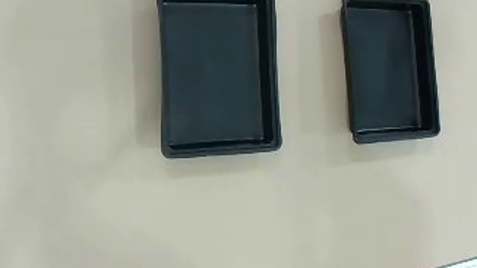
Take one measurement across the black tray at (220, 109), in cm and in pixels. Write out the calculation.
True size ≈ 13.0 cm
Edge pixels: (163, 71), (276, 68)
Apparent size = √((276 - 163)² + (71 - 68)²) = 113 px
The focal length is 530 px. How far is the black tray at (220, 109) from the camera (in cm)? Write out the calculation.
Distance = focal length × true size / apparent size = 530 × 13.0 / 113 = 61.0 cm
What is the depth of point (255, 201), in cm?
63.2
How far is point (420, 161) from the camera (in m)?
0.719
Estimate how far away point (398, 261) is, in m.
0.716
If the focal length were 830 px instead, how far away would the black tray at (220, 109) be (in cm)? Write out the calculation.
Distance = focal length × true size / apparent size = 830 × 13.0 / 113 = 95.5 cm
